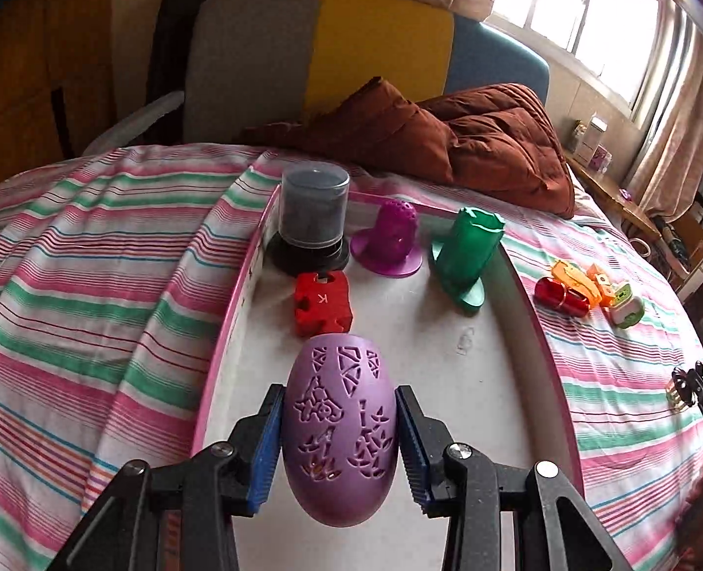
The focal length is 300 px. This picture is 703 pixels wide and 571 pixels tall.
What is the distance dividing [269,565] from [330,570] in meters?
0.027

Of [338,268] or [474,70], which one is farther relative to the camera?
[474,70]

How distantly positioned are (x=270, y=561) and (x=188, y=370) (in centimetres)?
11.0

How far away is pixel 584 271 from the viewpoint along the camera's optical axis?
0.324m

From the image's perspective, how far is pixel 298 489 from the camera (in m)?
0.080

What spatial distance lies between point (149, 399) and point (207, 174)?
0.250 meters

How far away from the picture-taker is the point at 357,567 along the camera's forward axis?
0.297 ft

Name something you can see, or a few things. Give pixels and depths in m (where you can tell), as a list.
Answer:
- purple egg-shaped shell (340, 429): 0.086 m
- clear-domed black canister (315, 215)
- red block (322, 309): 0.168 m
- magenta perforated cone (391, 240): 0.214 m
- striped bed (72, 265)
- white tray (514, 363): 0.183 m

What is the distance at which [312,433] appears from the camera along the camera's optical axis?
3.37 inches

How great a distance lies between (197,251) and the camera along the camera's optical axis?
0.656ft

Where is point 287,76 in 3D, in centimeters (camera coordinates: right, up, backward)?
(-17.1, 59.6, -69.0)

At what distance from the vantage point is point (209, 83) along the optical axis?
0.672 metres

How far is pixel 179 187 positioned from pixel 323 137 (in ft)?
0.555

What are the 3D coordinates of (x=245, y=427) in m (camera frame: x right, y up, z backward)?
(-0.032, -0.043, -0.080)

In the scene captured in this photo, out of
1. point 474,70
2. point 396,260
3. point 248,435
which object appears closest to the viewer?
point 248,435

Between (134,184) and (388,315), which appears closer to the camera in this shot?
(388,315)

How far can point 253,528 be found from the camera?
96mm

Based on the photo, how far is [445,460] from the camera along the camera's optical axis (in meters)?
0.068
